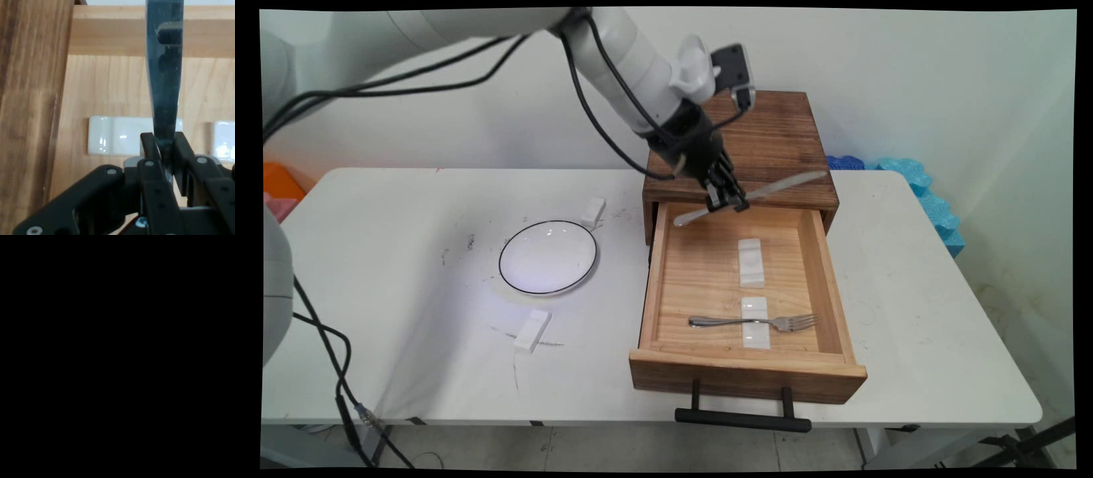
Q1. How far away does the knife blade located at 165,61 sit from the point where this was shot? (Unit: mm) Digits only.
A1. 170

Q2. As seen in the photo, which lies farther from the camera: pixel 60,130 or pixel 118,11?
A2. pixel 60,130

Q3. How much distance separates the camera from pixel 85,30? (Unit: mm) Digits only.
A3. 362

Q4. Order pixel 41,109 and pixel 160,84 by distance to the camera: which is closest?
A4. pixel 160,84

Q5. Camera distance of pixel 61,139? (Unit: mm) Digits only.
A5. 398

